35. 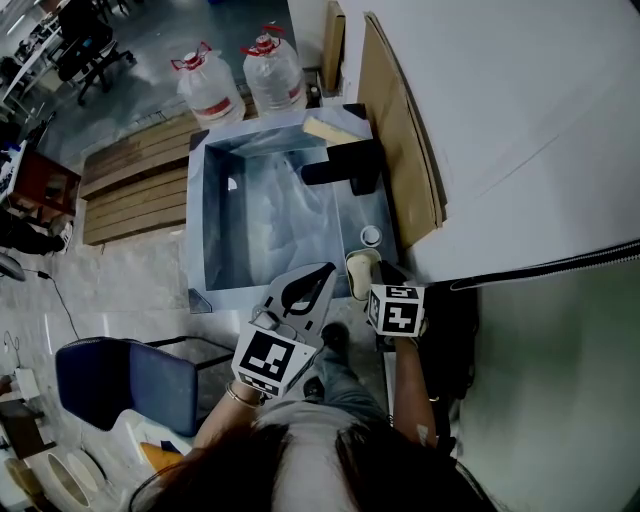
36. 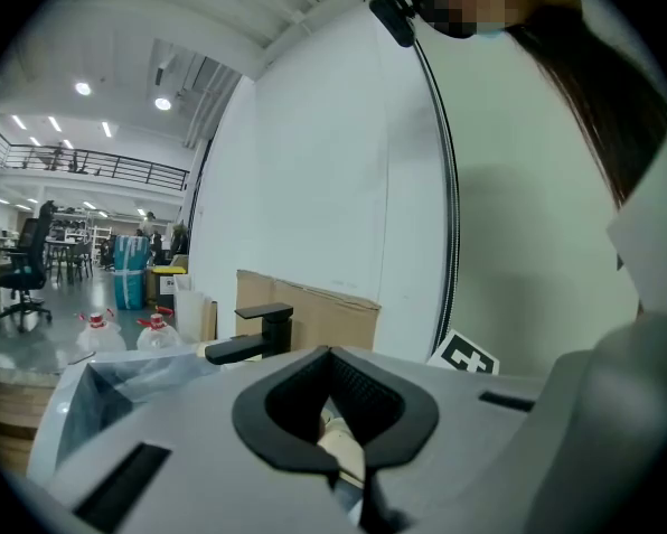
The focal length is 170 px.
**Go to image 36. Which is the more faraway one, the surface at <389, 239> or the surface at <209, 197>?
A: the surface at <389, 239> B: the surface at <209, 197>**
B

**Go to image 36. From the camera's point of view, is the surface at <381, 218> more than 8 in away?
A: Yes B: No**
A

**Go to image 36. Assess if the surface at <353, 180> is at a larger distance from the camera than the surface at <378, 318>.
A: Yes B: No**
A

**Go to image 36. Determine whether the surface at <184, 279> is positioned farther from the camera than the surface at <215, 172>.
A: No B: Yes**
B

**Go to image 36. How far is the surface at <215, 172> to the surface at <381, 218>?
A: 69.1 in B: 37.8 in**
A

